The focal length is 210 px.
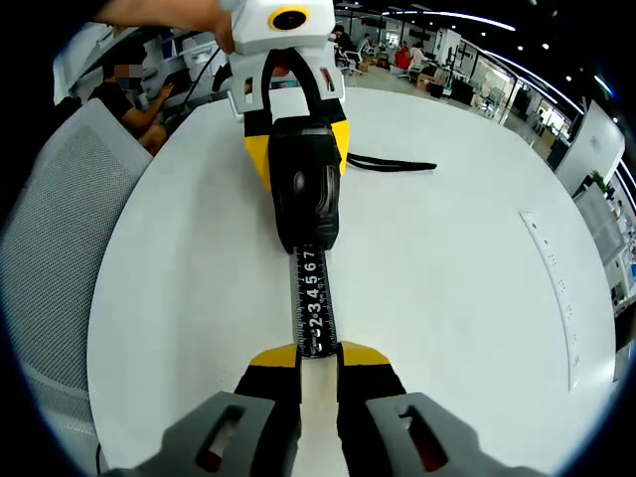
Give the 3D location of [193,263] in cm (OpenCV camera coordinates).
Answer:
(-10.8, 1.5, 15.5)

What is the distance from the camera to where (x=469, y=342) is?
0.124 metres

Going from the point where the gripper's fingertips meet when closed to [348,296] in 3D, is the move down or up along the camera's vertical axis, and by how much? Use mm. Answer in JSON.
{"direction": "up", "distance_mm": 26}

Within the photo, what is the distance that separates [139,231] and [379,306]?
0.256m

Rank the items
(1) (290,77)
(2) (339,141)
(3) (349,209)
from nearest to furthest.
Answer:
1. (2) (339,141)
2. (3) (349,209)
3. (1) (290,77)

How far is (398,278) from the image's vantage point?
15.3cm

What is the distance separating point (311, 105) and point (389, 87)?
3.673 metres

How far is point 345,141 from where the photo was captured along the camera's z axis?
15.8 centimetres

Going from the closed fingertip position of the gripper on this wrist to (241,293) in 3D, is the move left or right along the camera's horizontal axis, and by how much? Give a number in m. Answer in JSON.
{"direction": "left", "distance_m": 0.062}

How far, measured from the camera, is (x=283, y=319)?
0.136 metres

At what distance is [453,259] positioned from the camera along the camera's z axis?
0.163 m

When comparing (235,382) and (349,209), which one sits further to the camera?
(349,209)

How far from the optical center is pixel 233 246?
0.165 metres

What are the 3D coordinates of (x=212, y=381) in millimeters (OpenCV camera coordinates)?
(-74, 92, 108)

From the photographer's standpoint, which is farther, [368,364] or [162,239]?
[162,239]

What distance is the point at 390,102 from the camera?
37.1 cm

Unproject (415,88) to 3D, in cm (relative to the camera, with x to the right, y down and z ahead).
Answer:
(179.1, -296.9, 282.6)

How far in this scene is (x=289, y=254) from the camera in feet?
0.534

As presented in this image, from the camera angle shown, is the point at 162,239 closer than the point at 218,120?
Yes

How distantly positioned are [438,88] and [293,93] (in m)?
4.102

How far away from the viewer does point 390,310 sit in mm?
140

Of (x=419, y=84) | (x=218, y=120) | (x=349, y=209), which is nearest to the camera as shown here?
(x=349, y=209)

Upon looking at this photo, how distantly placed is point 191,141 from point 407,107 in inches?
17.46

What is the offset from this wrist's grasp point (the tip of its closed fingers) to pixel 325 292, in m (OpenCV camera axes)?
(-0.001, -0.032, 0.009)

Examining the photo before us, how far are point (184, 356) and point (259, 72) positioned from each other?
0.227 meters

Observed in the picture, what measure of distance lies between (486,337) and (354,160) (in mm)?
228

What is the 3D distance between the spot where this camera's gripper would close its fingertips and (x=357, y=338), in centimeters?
2.1
